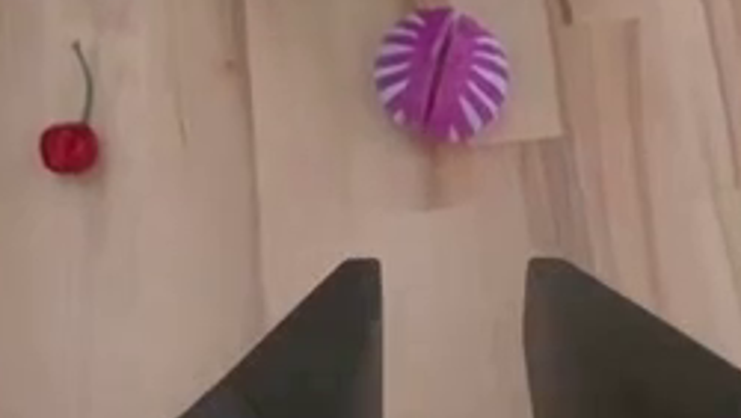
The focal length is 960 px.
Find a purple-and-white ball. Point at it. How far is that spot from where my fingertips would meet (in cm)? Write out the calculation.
Where the fingertips would meet: pixel (467, 289), depth ~ 10.9 cm
Purple-and-white ball: pixel (446, 72), depth ~ 39.2 cm
Ahead = object depth - fingertip depth = 39.2 - 10.9 = 28.3 cm
Right of the fingertips ~ 1.9 cm
Down from the fingertips ~ -4.1 cm
Distance = sqrt(ahead**2 + right**2 + down**2) = sqrt(28.3**2 + 1.9**2 + (-4.1)**2) = 28.7 cm
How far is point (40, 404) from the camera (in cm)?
39.8
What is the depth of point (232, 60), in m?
0.436
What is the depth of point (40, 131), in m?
0.431
